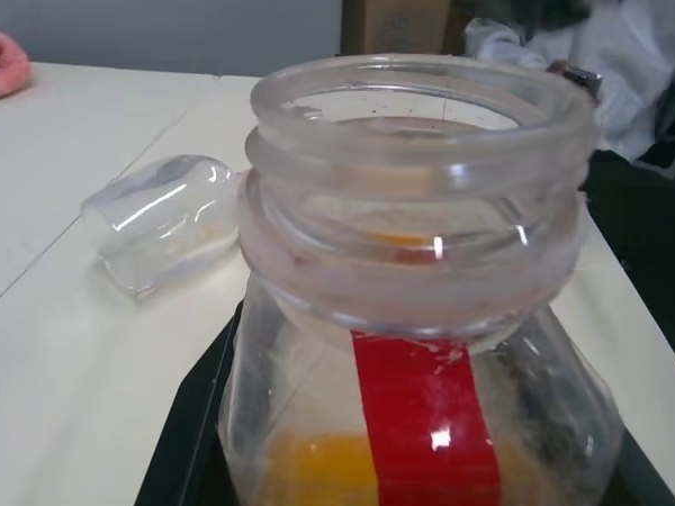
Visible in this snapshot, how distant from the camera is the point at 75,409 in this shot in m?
0.207

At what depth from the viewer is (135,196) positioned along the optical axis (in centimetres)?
27.3

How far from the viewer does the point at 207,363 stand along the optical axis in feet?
0.244

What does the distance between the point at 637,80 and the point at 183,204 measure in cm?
94.1

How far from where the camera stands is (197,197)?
0.286 metres

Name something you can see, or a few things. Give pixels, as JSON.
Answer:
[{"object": "red strip", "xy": [426, 433]}, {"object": "clear glass", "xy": [162, 224]}]

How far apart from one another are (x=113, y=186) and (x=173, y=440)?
0.258 meters

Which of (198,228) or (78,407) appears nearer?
(78,407)

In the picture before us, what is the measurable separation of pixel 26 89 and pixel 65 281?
1.406ft

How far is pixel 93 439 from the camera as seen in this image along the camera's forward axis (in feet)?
0.643

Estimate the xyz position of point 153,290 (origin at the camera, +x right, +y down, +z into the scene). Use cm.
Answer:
(-11.3, 2.3, 27.2)

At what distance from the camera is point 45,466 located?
0.186 metres

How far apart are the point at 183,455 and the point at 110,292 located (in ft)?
0.789

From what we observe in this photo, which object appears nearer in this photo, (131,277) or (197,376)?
(197,376)

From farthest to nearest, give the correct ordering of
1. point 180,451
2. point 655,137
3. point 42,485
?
point 655,137, point 42,485, point 180,451

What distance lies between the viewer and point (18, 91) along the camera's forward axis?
0.552 m

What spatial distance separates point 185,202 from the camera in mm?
282

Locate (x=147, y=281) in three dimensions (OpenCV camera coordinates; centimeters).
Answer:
(-11.6, 1.8, 27.1)
